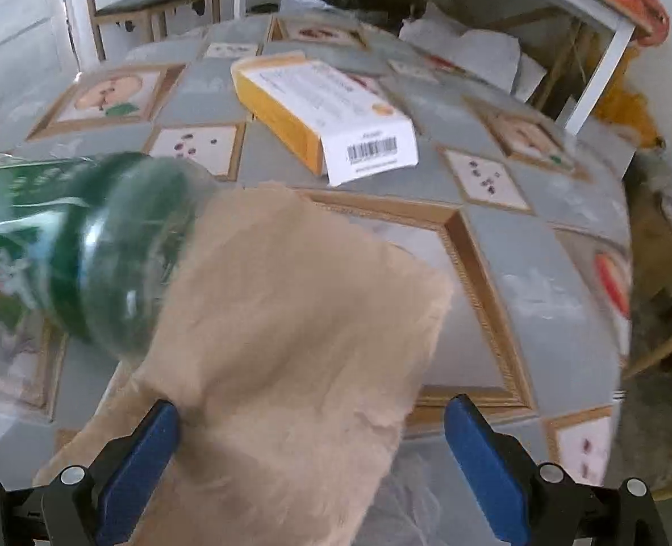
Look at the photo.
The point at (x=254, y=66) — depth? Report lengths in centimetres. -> 22.7 cm
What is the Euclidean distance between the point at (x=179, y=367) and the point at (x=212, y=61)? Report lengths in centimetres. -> 33.0 cm
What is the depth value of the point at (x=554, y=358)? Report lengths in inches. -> 6.1 in
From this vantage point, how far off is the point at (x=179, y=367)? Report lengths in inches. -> 3.9 in
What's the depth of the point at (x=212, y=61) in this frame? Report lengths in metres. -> 0.299 m
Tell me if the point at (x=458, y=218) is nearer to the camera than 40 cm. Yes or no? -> Yes
